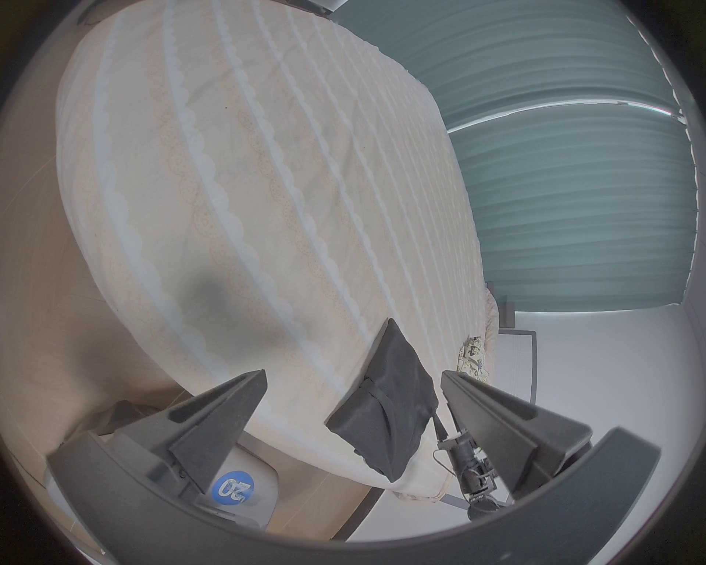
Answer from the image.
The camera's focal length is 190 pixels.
**please estimate depth for the surface at (x=516, y=276)
I need it in inches. A rough figure will do. Format: JSON**
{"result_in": 57}

**Give the depth of the surface at (x=338, y=397) relative to the camera. I need it in inches. A rough figure will do. Format: JSON**
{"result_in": 8}

**Tell me how far into the scene the surface at (x=261, y=325) sits, measured from the camera. I need it in inches. A rough figure will do. Format: JSON**
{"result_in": 6}

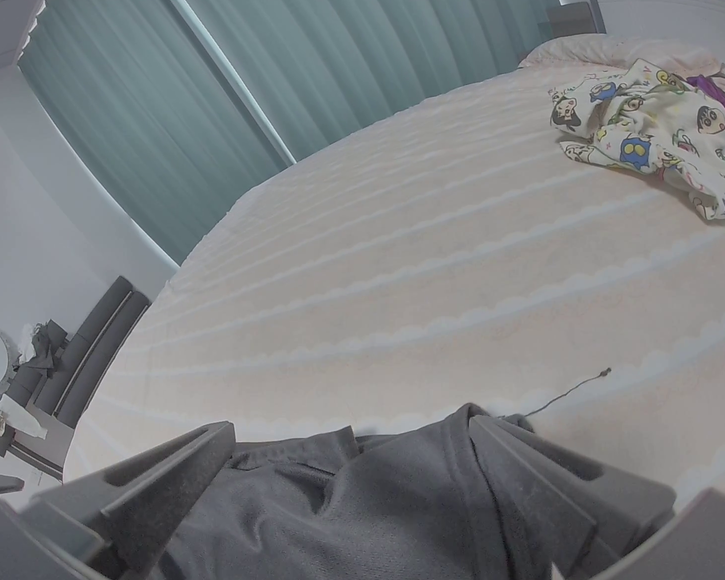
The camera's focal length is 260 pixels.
**please estimate depth for the surface at (x=387, y=420)
I need it in inches. A rough figure will do. Format: JSON**
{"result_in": 7}

**Give the depth of the surface at (x=178, y=208) relative to the camera. I need it in inches. A rough figure will do. Format: JSON**
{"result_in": 67}

**Tell me how far into the scene the surface at (x=335, y=118) sits, measured from the camera. I need it in inches. A rough figure will do. Format: JSON**
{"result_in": 50}

